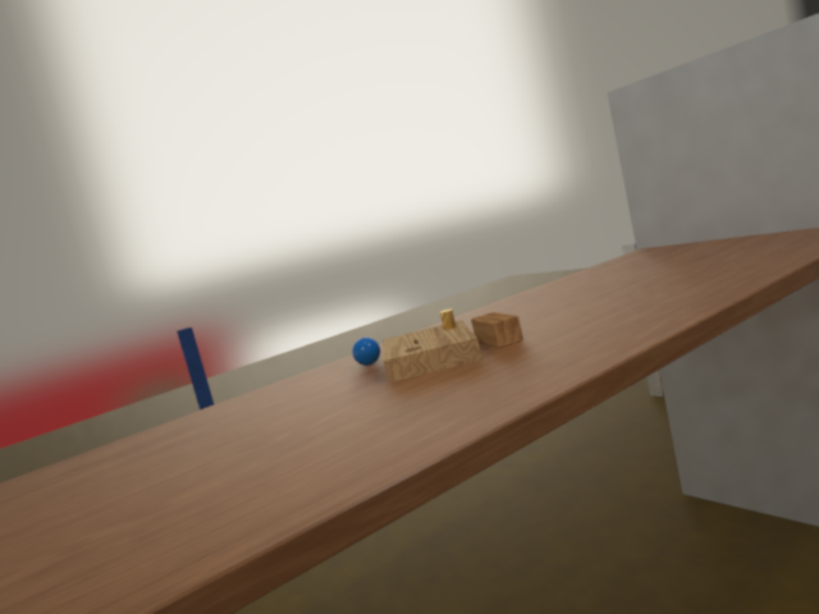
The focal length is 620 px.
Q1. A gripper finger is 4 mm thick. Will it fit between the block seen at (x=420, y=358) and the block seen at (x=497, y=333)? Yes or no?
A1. yes

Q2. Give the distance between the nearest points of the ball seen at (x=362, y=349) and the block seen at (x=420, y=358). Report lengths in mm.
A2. 7 mm

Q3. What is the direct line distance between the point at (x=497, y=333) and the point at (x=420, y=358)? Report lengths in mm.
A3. 117 mm

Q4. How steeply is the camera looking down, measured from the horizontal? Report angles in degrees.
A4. 7 deg

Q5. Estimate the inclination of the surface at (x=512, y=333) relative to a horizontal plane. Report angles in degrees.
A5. 90 deg

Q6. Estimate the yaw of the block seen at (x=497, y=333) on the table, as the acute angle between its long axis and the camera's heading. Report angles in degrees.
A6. 16 deg

